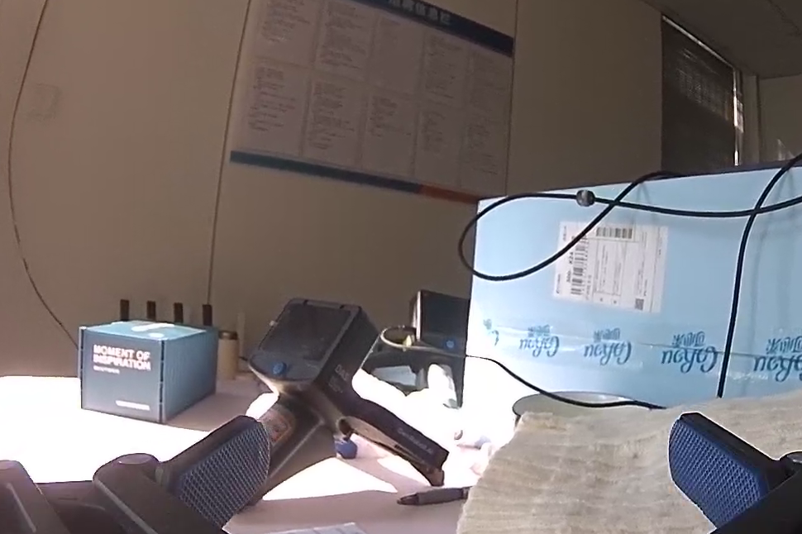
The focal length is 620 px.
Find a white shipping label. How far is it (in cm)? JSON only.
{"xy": [618, 265], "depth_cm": 53.9}
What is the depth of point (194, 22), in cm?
172.4
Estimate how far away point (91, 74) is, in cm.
151.8
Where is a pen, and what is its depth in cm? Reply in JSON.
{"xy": [425, 497], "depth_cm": 46.4}
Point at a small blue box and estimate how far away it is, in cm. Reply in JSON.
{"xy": [145, 370], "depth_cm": 59.7}
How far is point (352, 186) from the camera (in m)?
2.132
